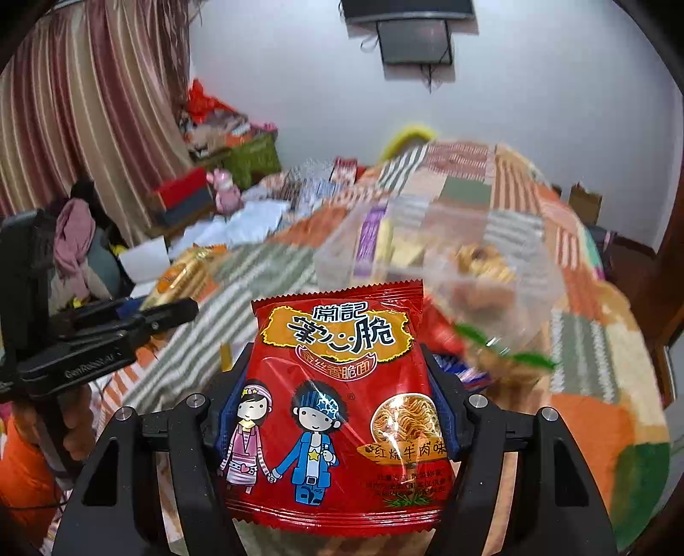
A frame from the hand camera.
### Give me the depth of the red crispy-noodle bag near (338, 394). Give it in centimetres.
8.6cm

### Report the depth difference of point (281, 115) with respect to point (124, 253). Give it in centimetres.
92.7cm

### What's the z-distance of the purple-wrapped snack near (368, 240) from the camera, in centimetres?
30.1cm

### I need to know which is nearer the camera, point (278, 426) or point (392, 114).
Point (278, 426)

### Between the red crispy-noodle bag near (338, 394) and the purple-wrapped snack near (368, 240), how far is it, in centimetres?
23.5cm

### depth from camera for point (363, 160)
Give it in centimetres.
163.1cm

### Depth of point (130, 136) from the viewer, in centimetres?
110.8cm

